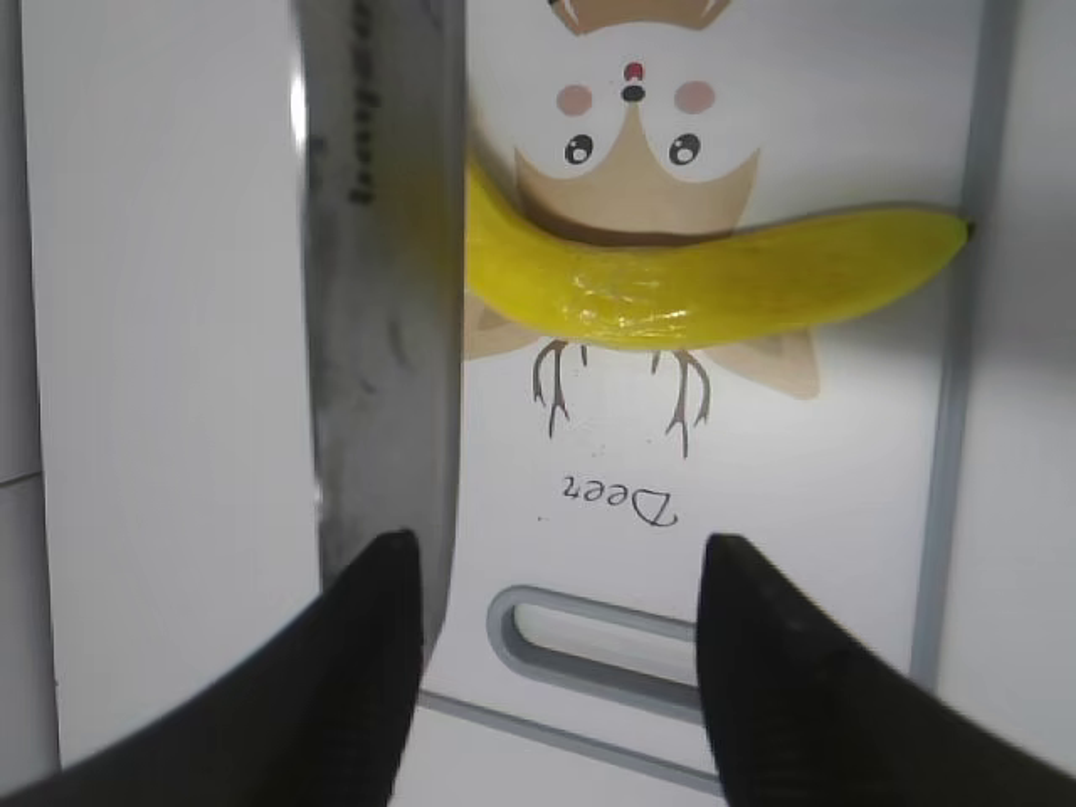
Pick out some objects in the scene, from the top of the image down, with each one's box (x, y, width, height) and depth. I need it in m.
- white cutting board: [425, 0, 557, 768], 0.282 m
- yellow banana: [467, 161, 501, 189], 0.242 m

